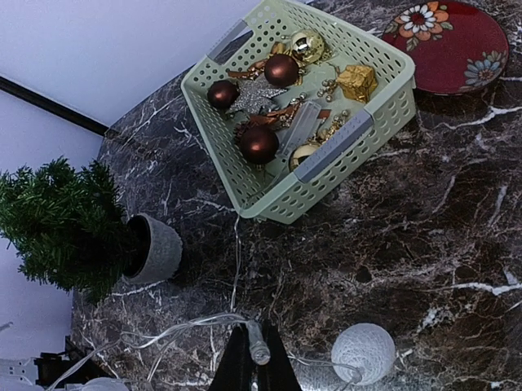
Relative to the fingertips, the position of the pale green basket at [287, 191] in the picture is higher.
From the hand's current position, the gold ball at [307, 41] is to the right.
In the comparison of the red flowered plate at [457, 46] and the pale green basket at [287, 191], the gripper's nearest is the pale green basket.
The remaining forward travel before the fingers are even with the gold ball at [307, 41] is 0.32 m.
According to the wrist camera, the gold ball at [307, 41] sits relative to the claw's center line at 0.13 m up.
